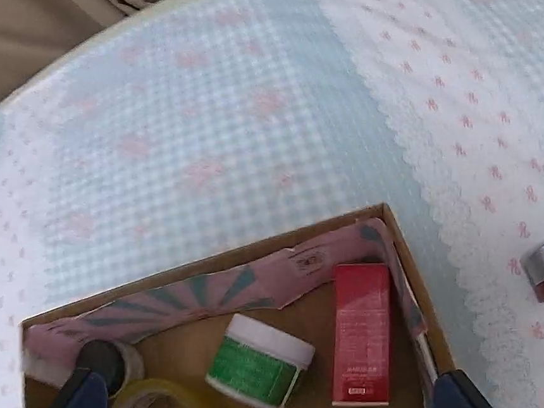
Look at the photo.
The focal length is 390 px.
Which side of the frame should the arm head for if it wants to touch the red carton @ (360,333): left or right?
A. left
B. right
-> B
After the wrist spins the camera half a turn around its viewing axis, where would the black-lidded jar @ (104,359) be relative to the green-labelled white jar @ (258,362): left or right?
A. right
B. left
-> A
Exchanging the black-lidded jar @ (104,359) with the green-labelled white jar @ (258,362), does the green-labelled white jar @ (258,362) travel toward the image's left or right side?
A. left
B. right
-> A
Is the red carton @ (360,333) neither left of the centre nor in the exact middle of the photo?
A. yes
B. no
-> A
